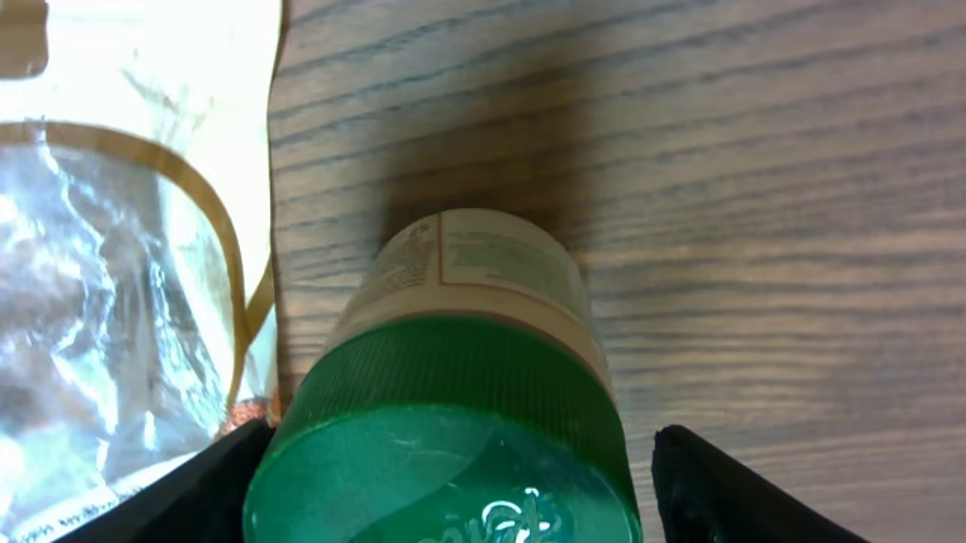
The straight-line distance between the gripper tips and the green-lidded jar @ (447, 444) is 0.031 m.
